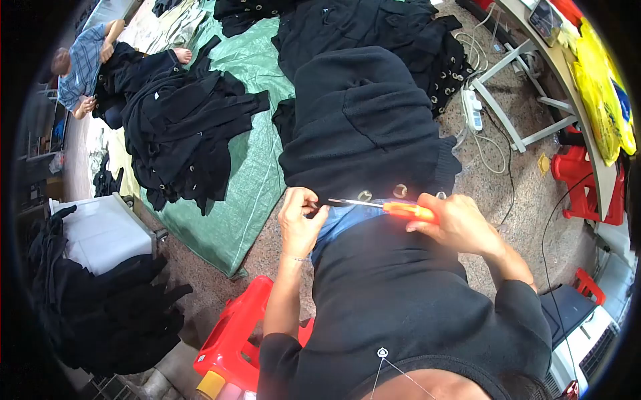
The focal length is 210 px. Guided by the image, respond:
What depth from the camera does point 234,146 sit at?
76.5 cm

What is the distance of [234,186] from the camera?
2.664ft

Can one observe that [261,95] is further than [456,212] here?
Yes

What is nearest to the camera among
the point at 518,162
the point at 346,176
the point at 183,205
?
the point at 346,176

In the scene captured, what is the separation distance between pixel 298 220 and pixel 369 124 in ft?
0.655

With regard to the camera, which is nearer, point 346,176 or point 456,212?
point 456,212

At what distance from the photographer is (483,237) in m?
0.215

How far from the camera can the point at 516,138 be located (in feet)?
1.758

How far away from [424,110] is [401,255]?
0.855 ft

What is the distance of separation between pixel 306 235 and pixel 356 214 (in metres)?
0.100

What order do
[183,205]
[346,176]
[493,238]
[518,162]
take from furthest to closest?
[183,205], [518,162], [346,176], [493,238]

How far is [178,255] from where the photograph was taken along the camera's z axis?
0.935 meters

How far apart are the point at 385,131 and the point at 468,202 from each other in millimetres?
174

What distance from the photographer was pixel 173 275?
0.963 metres

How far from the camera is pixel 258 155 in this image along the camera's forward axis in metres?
0.774

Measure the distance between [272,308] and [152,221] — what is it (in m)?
1.164

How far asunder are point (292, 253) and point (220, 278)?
83.3 cm

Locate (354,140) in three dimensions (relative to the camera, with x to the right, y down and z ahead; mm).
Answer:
(40, -105, 328)

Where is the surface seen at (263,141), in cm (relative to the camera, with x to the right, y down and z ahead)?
(-26.5, -24.8, 76.2)

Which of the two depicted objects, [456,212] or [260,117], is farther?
[260,117]

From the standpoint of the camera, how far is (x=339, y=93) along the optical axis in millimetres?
306

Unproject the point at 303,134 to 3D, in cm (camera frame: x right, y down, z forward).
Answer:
(-4.8, -12.4, 35.2)

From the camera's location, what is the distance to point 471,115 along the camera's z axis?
0.596 m
